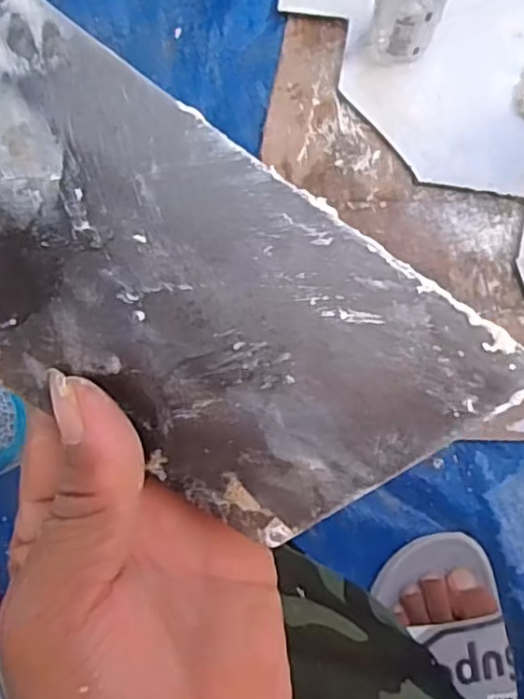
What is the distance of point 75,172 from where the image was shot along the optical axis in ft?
0.473

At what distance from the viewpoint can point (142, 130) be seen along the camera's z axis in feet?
0.452

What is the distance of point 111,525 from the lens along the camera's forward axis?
0.165m

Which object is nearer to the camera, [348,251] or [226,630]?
[348,251]

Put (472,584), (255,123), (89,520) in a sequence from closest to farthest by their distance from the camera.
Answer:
(89,520) → (472,584) → (255,123)

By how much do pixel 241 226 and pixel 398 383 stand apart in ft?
0.175

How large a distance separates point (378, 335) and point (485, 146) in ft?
1.678

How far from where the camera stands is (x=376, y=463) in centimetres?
17.4

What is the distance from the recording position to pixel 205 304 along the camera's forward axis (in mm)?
157

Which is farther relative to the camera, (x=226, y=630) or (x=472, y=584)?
(x=472, y=584)

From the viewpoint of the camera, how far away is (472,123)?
60.1 centimetres

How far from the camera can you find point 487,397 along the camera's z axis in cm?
16.0

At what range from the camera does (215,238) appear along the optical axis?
0.148 m

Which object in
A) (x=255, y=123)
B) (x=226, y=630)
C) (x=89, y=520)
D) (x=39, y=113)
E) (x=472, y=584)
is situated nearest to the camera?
(x=39, y=113)

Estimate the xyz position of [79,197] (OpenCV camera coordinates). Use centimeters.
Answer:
(-4.1, -3.4, 14.7)

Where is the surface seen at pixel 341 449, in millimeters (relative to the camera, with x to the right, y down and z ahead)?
(20, 26, 173)

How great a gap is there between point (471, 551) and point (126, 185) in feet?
1.697

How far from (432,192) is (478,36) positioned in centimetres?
15.0

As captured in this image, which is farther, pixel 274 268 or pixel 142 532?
pixel 142 532

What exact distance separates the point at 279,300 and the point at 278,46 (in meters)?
0.568

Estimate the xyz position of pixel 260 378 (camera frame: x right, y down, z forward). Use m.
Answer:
(0.000, 0.007, 0.165)

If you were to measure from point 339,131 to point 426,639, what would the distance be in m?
0.446

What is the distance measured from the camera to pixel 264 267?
0.150 metres
